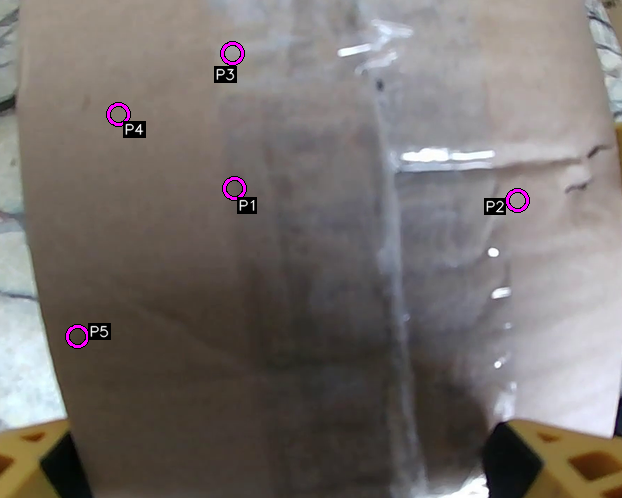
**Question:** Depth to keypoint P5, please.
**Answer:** 7.7 centimetres

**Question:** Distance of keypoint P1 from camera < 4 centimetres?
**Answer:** no

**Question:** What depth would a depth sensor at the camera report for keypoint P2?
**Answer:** 9.5 centimetres

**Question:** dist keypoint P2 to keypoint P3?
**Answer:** 6.6 centimetres

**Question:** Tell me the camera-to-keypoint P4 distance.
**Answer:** 7.6 centimetres

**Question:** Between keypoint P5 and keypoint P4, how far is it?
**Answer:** 4.1 centimetres

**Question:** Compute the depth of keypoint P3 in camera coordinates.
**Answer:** 8.0 centimetres

